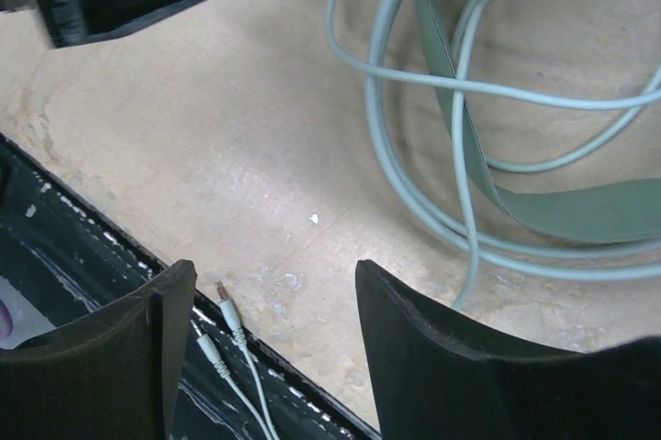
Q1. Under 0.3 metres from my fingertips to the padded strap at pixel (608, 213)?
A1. yes

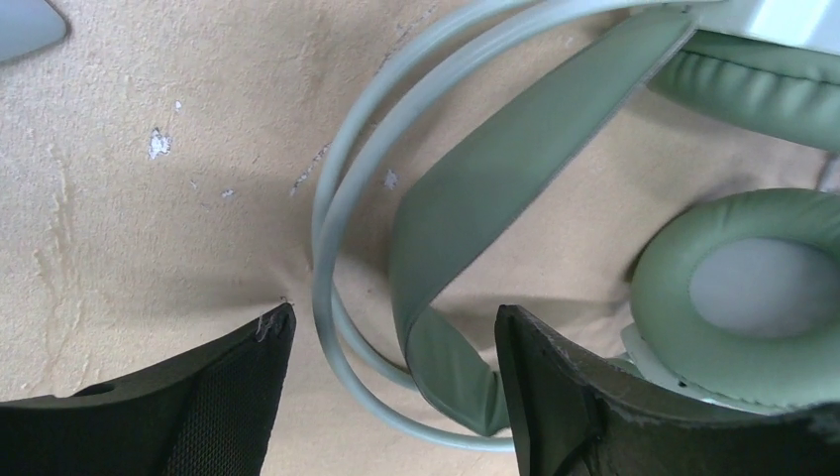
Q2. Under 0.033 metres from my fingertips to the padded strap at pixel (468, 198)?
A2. no

